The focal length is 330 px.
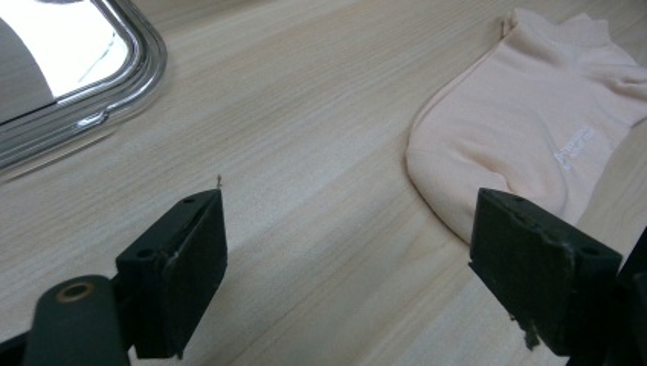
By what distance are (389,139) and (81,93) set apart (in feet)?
0.43

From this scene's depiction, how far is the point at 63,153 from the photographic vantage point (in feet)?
0.39

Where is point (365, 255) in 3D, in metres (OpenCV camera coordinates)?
(0.016, 0.027, 0.125)

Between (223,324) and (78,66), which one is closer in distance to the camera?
(223,324)

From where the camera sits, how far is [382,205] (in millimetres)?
137

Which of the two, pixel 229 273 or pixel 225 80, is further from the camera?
pixel 225 80

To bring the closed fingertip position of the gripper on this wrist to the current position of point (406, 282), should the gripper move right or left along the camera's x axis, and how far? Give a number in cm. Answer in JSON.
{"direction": "right", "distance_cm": 2.1}

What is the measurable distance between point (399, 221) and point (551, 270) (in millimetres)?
70

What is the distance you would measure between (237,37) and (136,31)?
45 millimetres

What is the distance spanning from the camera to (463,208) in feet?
0.46

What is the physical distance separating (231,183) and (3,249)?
7.3 cm

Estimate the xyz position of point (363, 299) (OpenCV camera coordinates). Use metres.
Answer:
(0.014, 0.041, 0.118)

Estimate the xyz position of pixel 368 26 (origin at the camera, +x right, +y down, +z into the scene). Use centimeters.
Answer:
(2.5, -8.8, 18.6)

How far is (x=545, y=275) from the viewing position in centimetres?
6.7

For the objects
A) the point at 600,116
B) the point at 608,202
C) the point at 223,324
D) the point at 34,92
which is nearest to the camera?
the point at 223,324

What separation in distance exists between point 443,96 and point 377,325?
0.12 m

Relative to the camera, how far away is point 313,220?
0.13 meters

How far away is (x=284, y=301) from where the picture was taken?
4.44 inches

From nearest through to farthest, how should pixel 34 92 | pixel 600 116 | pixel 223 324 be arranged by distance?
pixel 223 324, pixel 34 92, pixel 600 116

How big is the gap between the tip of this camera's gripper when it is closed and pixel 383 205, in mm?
28

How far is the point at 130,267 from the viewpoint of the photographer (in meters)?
0.06

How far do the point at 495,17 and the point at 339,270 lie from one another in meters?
0.20

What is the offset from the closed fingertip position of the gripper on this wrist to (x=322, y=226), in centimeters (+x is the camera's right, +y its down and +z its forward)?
(-1.0, 0.9, 1.4)

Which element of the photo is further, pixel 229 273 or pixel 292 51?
pixel 292 51

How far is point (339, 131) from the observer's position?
0.15m

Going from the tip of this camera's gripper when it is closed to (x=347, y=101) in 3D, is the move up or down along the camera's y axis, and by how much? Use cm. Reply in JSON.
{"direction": "up", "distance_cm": 4.7}

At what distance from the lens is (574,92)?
7.65 inches
